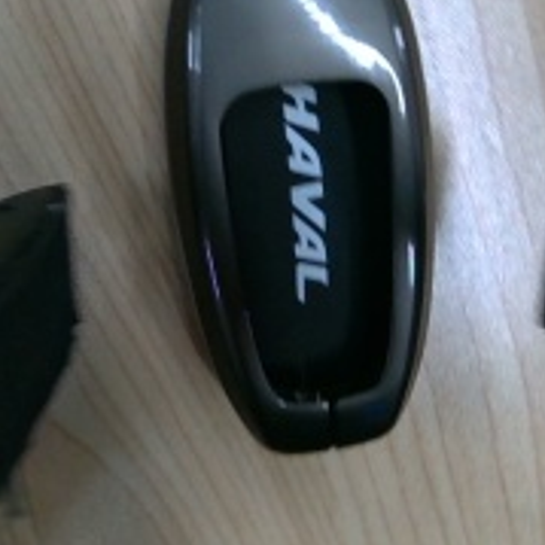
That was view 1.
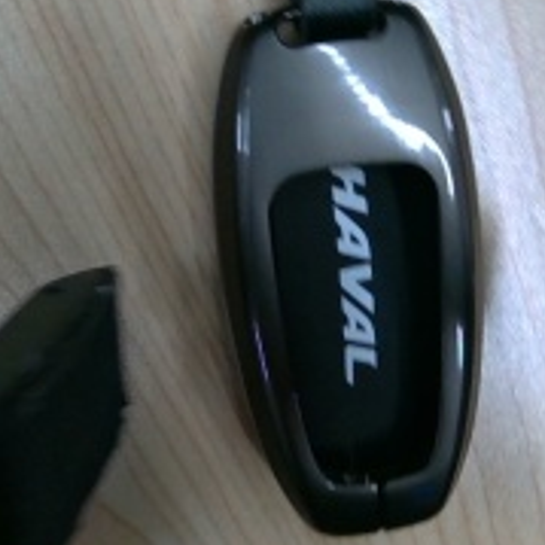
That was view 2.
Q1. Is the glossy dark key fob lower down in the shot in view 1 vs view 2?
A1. no

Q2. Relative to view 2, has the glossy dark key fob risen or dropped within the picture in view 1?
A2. risen

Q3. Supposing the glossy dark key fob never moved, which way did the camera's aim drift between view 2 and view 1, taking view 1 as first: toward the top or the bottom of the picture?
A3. the top

